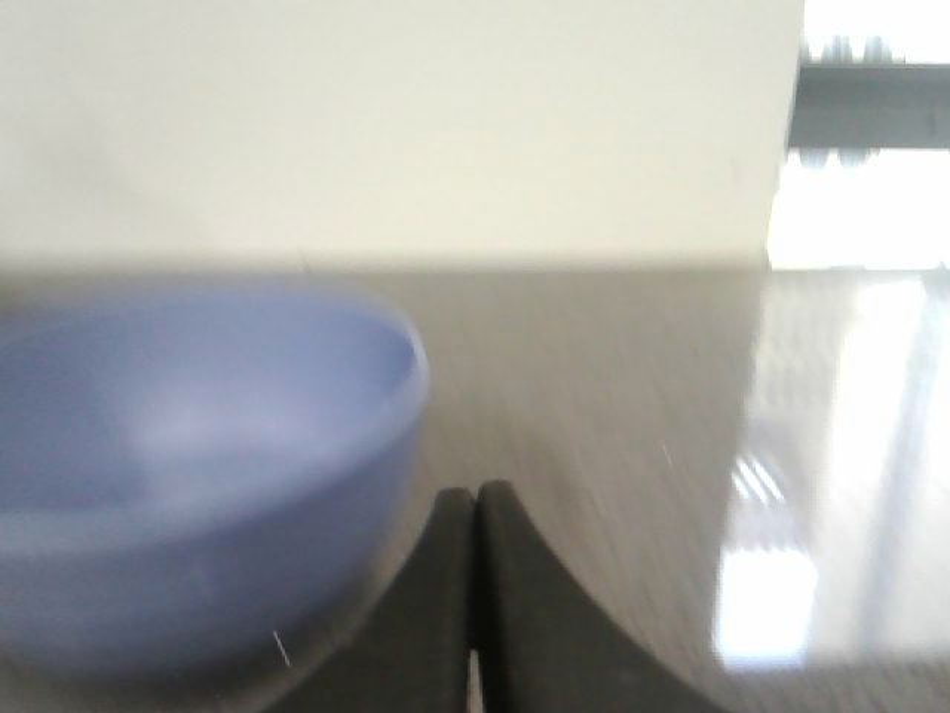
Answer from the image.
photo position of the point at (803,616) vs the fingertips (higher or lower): lower
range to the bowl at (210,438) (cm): 28.8
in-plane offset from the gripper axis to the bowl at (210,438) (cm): 10.5 left, 6.6 down
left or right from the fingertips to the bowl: left
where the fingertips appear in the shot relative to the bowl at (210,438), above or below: below
